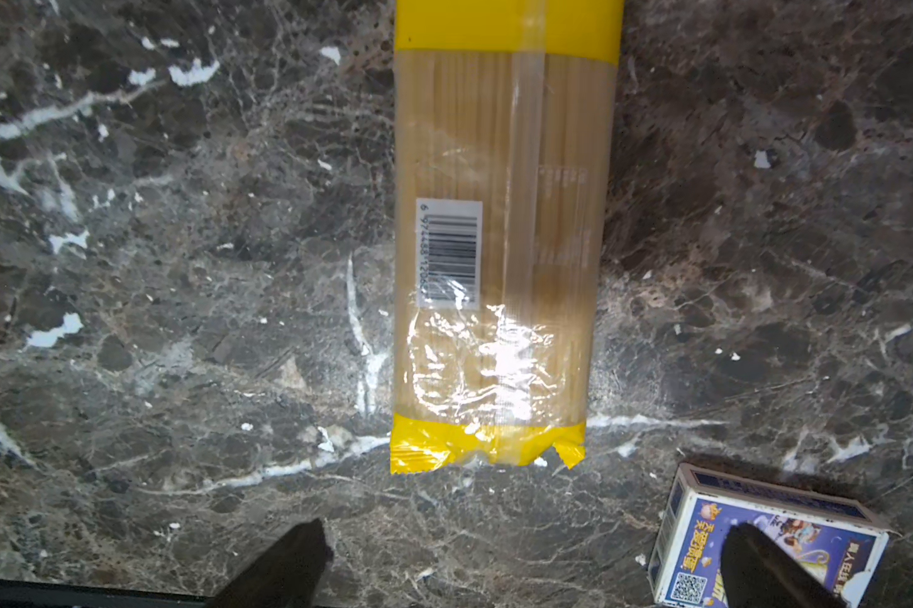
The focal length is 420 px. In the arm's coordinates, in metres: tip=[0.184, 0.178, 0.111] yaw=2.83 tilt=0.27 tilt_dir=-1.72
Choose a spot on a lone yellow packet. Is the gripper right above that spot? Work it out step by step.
Lone yellow packet: pixel (497, 173)
Where the gripper would land: (531, 393)
Offset right in the image ≈ -0.013 m
Offset up in the image ≈ 0.080 m
Image right, in the arm's axes = (cos(yaw), sin(yaw)) = (cos(2.83), sin(2.83)) = (-0.952, 0.307)
Image up, in the arm's axes = (-sin(yaw), cos(yaw)) = (-0.307, -0.952)
Move = offset right · image right + offset up · image up = -0.013 · (-0.952, 0.307) + 0.080 · (-0.307, -0.952) = (-0.012, -0.080) m
Target = tip + move = (0.184, 0.178) + (-0.012, -0.080) = (0.172, 0.098) m
Distance to move = √((-0.012)² + (-0.080)²) = 0.081 m
Lined up (within 0.02 m)? 0.081 ≥ 0.02, so no
